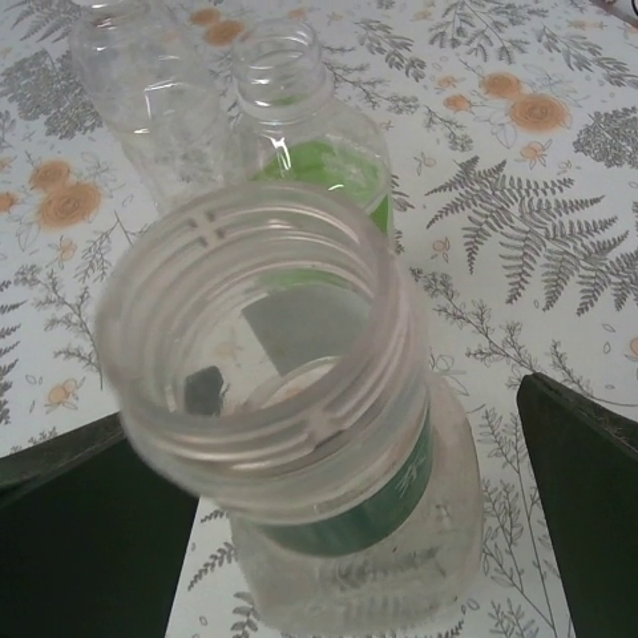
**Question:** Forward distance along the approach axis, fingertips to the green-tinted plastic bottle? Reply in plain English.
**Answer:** Along the gripper's pointing direction, the green-tinted plastic bottle lies ahead of the fingertips by 0.080 m.

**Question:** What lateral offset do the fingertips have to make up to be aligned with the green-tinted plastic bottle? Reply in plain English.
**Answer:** The left-right offset of the green-tinted plastic bottle with respect to the end effector is 0.025 m to the left.

